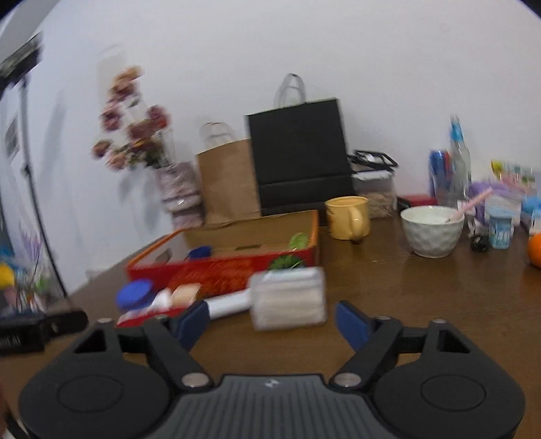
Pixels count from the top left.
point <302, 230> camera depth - 55.5 centimeters
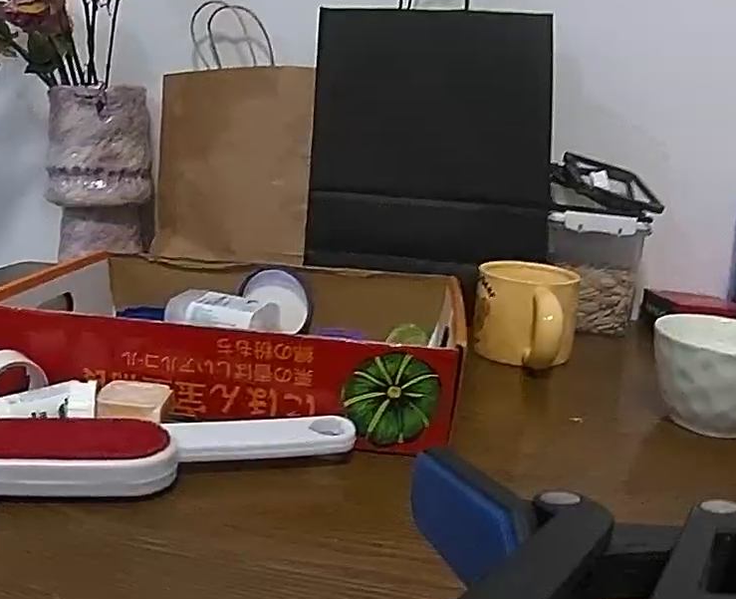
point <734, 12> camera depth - 75.1 centimeters
